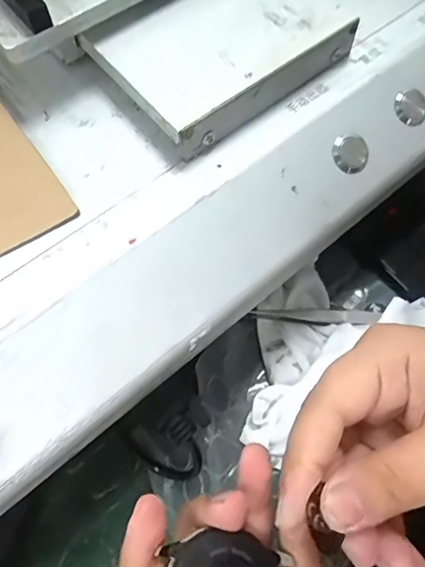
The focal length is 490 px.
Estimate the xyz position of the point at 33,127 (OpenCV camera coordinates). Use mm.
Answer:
(-92, -81, 246)

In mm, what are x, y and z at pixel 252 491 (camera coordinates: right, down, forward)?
(15, 80, 199)

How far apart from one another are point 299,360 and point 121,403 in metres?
0.148

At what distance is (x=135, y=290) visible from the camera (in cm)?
22.3

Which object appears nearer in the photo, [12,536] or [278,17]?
[278,17]

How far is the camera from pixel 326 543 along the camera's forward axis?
0.174m

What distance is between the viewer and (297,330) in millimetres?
350

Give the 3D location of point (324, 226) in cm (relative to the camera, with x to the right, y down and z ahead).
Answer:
(5.9, -3.0, 25.2)

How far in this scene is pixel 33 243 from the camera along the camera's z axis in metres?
0.221

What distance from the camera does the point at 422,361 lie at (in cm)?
19.0

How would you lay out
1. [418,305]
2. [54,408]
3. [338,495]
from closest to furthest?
1. [338,495]
2. [54,408]
3. [418,305]

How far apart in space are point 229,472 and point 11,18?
28.5 centimetres

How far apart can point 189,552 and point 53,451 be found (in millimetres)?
71

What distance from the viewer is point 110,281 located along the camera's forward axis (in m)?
0.219

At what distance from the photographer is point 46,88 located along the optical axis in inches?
10.07

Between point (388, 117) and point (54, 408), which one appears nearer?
point (54, 408)

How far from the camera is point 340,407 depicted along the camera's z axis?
0.596ft

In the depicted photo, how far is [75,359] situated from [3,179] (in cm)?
9.1

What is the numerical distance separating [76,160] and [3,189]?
37mm

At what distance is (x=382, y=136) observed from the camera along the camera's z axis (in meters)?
0.262

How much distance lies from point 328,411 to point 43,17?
0.207 m

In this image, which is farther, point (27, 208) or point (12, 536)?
point (12, 536)

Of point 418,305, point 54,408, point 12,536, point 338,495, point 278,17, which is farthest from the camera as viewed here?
point 418,305
